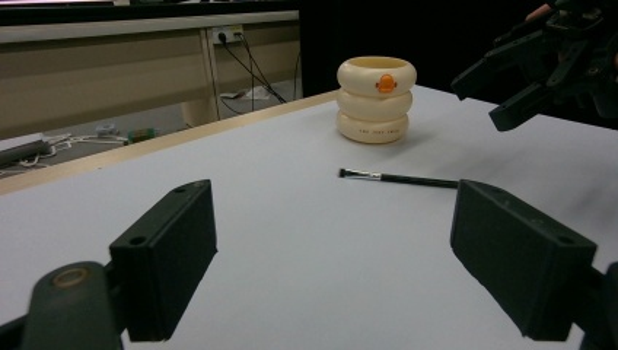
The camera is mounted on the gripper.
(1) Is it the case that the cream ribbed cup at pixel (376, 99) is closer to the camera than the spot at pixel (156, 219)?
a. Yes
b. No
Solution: b.
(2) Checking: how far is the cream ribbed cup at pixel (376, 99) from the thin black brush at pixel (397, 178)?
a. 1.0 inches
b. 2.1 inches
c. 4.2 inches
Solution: c.
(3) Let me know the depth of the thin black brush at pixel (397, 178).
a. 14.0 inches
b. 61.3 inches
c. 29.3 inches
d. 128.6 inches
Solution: a.
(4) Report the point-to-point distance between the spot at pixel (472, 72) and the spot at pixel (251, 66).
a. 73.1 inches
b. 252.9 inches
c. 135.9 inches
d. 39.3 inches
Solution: a.
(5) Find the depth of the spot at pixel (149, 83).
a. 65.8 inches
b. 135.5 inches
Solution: a.
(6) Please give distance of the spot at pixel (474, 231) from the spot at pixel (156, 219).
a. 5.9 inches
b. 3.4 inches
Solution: b.
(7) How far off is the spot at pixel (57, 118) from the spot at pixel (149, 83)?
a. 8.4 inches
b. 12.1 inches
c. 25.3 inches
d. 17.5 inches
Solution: d.
